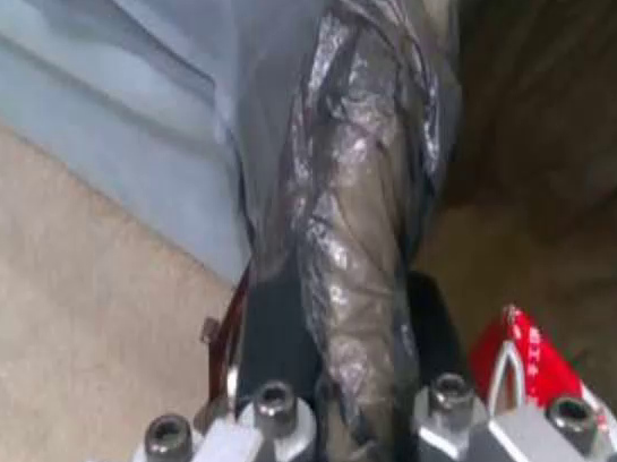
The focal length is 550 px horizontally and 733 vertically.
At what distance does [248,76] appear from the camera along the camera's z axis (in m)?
0.367

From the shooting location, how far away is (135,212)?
2.147 ft

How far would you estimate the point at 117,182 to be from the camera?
0.632 metres

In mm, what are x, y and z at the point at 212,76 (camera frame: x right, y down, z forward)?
(-67, -80, 379)

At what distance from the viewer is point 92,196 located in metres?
0.683

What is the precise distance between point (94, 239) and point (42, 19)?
0.240 metres

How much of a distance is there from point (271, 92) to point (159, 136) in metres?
0.172

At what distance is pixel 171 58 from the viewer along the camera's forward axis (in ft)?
1.307

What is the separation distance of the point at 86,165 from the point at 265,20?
1.240 ft

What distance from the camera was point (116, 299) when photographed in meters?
0.615

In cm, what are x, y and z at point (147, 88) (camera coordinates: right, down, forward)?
(-12.9, -8.5, 43.8)

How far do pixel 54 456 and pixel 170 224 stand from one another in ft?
0.709

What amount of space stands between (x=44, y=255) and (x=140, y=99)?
0.279 meters

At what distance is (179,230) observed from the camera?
612 mm

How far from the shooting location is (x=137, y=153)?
555mm

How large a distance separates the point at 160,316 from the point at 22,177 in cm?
26.0

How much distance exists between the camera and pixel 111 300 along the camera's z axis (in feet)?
2.019

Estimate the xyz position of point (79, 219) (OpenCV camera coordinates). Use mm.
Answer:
(-283, -11, 669)
